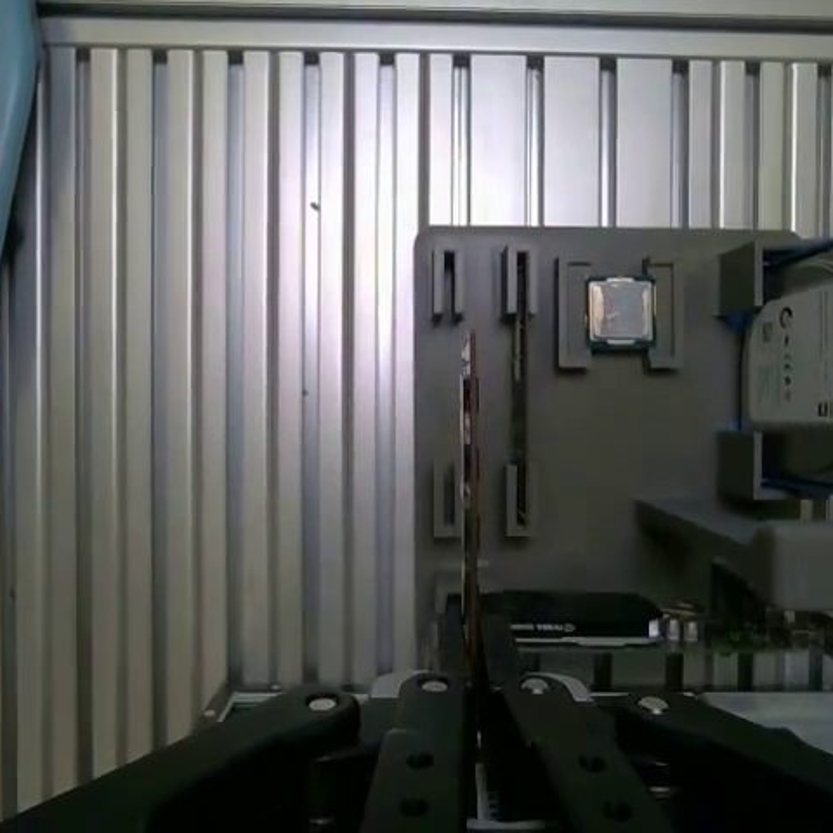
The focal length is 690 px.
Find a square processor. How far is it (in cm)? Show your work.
Location: (618, 302)
Endpoints: (621, 276), (621, 349)
Apparent size = 349 - 276 = 73 px
True size ≈ 3.7 cm
Distance = focal length * true size / apparent size = 690 * 3.7 / 73 = 35.0 cm
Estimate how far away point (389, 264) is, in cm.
36.1
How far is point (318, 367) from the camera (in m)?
0.362
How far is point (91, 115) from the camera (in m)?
0.355
